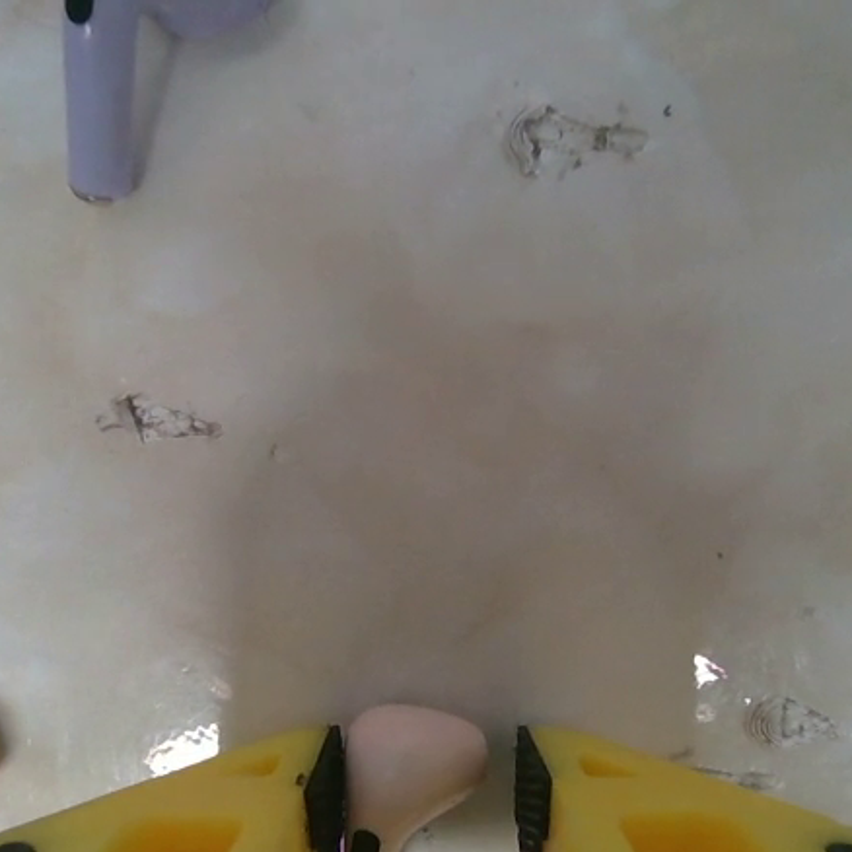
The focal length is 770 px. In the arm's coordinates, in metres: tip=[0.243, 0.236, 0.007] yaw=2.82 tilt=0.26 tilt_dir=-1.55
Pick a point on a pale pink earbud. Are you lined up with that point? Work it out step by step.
Pale pink earbud: at (409, 755)
Where the gripper would land: (431, 764)
Gap right in the image ≈ -0.003 m
Gap up in the image ≈ 0.004 m
Image right, in the arm's axes = (cos(yaw), sin(yaw)) = (cos(2.82), sin(2.82)) = (-0.949, 0.316)
Image up, in the arm's axes = (-sin(yaw), cos(yaw)) = (-0.316, -0.949)
Move = gap right × image right + gap up × image up = -0.003 × (-0.949, 0.316) + 0.004 × (-0.316, -0.949) = (0.002, -0.005) m
Goal = tip + move = (0.243, 0.236) + (0.002, -0.005) = (0.245, 0.231) m
Distance to move = √(0.002² + (-0.005)²) = 0.005 m
Lined up (within 0.02 m)? 0.005 < 0.02, so yes
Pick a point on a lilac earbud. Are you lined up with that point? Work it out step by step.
Lilac earbud: at (106, 100)
Where the gripper would land: (431, 764)
Gap right in the image ≈ -0.031 m
Gap up in the image ≈ 0.074 m
Image right, in the arm's axes = (cos(yaw), sin(yaw)) = (cos(2.82), sin(2.82)) = (-0.949, 0.316)
Image up, in the arm's axes = (-sin(yaw), cos(yaw)) = (-0.316, -0.949)
Move = gap right × image right + gap up × image up = -0.031 × (-0.949, 0.316) + 0.074 × (-0.316, -0.949) = (0.006, -0.080) m
Goal = tip + move = (0.243, 0.236) + (0.006, -0.080) = (0.249, 0.156) m
Distance to move = √(0.006² + (-0.080)²) = 0.080 m
Lined up (within 0.02 m)? 0.080 ≥ 0.02, so no
